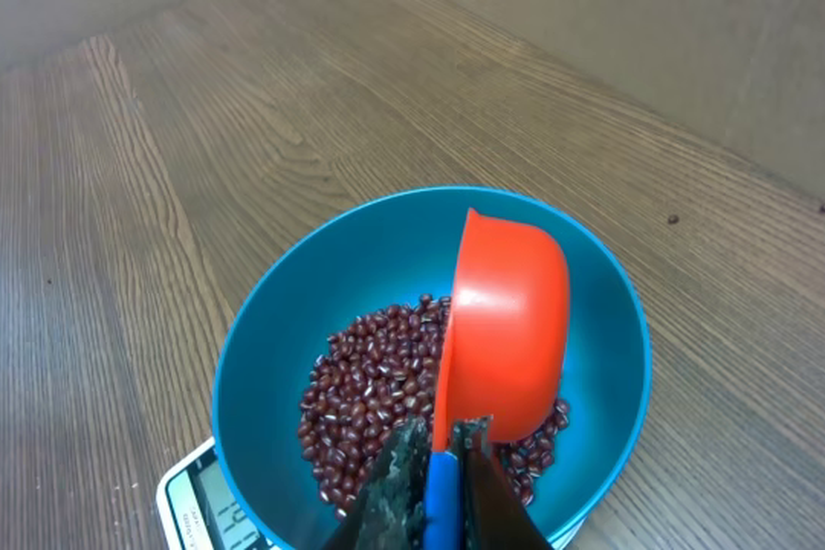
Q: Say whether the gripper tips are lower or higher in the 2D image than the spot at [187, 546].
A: higher
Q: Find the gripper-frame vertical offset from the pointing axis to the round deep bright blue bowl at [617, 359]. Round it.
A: down 4 centimetres
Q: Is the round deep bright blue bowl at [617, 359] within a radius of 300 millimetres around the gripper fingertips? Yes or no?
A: yes
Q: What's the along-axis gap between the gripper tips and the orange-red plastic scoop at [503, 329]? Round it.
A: about 3 centimetres
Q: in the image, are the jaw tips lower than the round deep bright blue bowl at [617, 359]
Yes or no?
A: yes
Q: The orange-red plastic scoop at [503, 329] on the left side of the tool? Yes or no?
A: no
